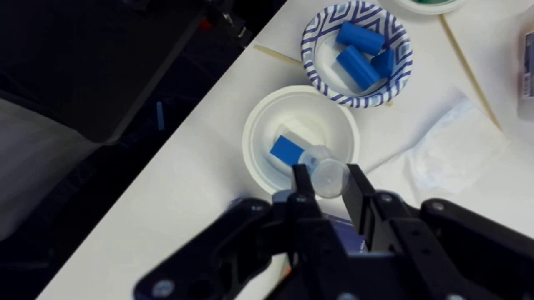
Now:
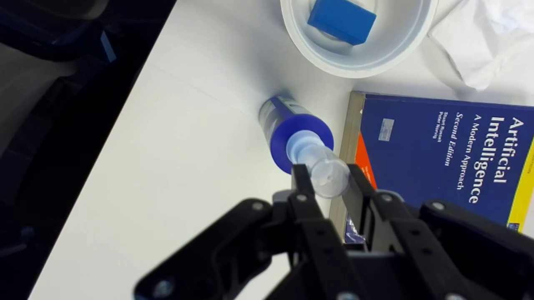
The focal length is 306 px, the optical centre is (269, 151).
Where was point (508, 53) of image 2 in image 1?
hidden
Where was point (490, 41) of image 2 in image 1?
[413, 192]
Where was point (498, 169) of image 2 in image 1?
out of view
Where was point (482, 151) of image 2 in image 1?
hidden
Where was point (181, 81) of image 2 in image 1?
[174, 173]
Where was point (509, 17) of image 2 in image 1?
[430, 176]
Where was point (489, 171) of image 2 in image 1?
out of view
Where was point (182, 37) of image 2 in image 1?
[181, 144]
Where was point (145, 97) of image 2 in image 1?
[147, 179]
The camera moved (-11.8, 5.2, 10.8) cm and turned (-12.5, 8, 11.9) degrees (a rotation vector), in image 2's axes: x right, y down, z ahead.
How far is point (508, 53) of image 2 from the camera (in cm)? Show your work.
In image 1: hidden, so can't triangulate
Depth ≈ 37.2 cm
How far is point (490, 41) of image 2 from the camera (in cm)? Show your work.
In image 1: (413, 192)
Lens distortion: small
Corrected for the turn = (413, 192) rotated by (12.5, -8, -11.9) degrees = (363, 100)
Parallax in x = 363 - 490 = -127 px
Pixels from centre = 363 - 269 = 94 px
Depth = (focal length × move right - pixels from centre × move ahead) / parallax = (306 × (-11.8) - 94 × 10.8) / (-127) = (-3610.8 - 1015.2) / (-127) = -4626 / (-127) = 36.4 cm
